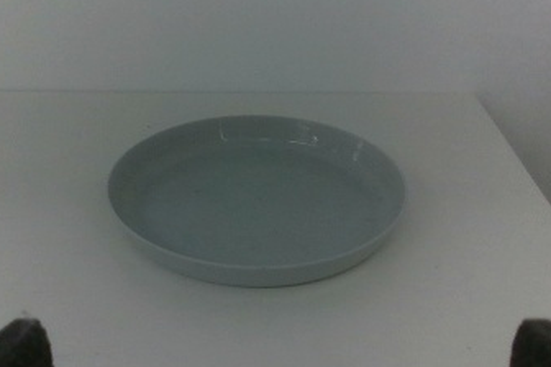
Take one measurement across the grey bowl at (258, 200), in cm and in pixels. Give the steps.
True size: about 18.1 cm
Edges: (110, 201), (402, 201)
Size in the image = 402 - 110 = 292 px
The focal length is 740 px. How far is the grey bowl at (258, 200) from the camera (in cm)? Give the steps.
Distance from the camera = focal length * true size / size in the image = 740 * 18.1 / 292 = 45.9 cm
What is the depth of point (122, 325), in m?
0.378
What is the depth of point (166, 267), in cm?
42.2
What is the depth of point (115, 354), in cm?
36.0
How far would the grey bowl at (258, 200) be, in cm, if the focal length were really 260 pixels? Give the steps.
Distance from the camera = focal length * true size / size in the image = 260 * 18.1 / 292 = 16.1 cm
